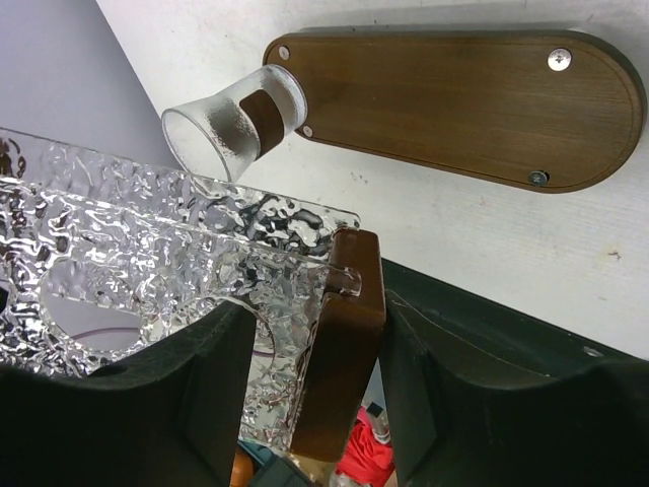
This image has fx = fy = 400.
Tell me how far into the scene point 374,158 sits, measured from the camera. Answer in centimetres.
39.8
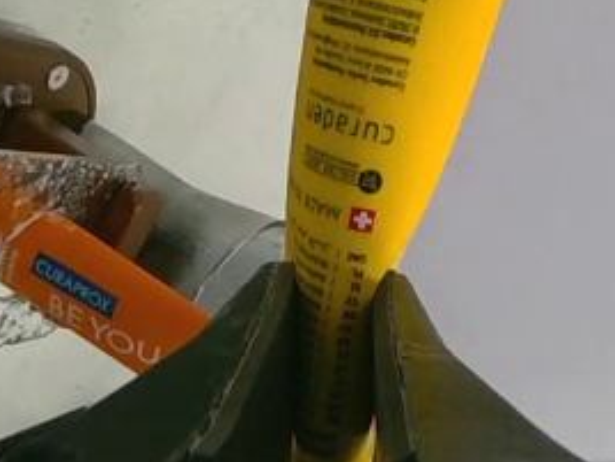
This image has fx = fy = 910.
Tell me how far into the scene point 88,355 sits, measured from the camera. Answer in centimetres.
63.0
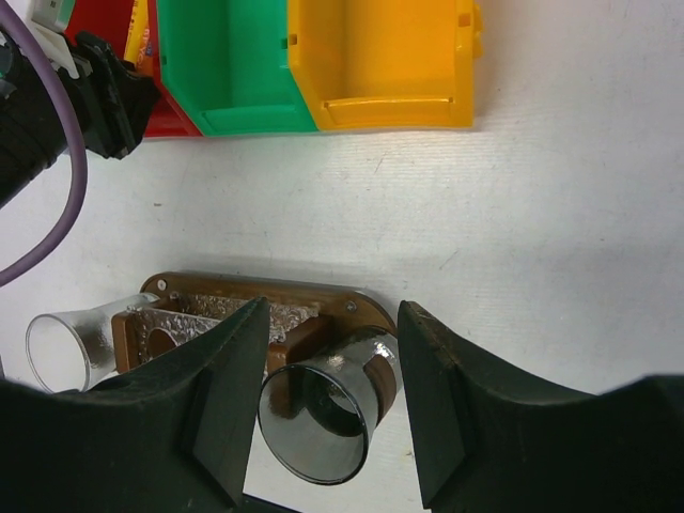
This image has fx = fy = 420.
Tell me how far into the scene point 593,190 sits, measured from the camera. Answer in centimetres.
29.6
